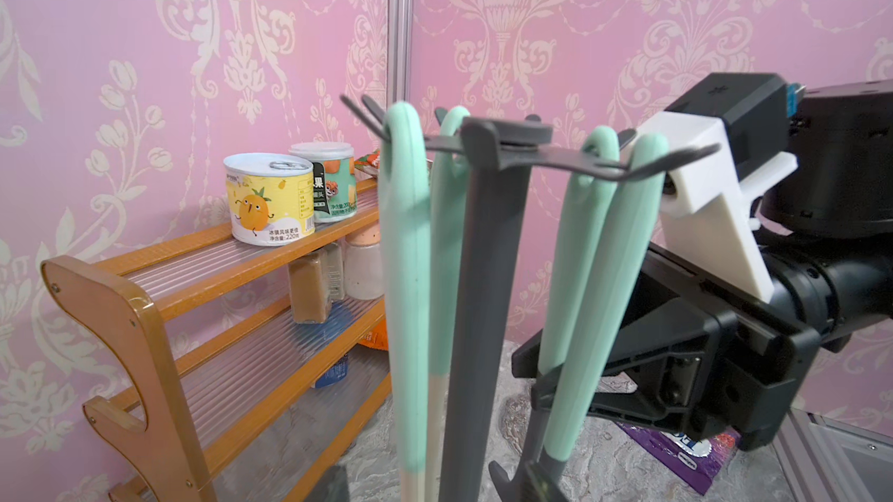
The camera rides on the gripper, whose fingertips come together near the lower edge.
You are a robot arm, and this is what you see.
1. Are the gripper fingertips closer than 20 millimetres to the dark grey kitchen utensil rack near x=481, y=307?
No
2. Please state the horizontal and vertical adjustment that aligns the gripper's axis with the yellow pineapple-labelled can.
144 millimetres left; 5 millimetres up
3. how far do the fingers have to go forward to get to the yellow pineapple-labelled can
Approx. 239 millimetres
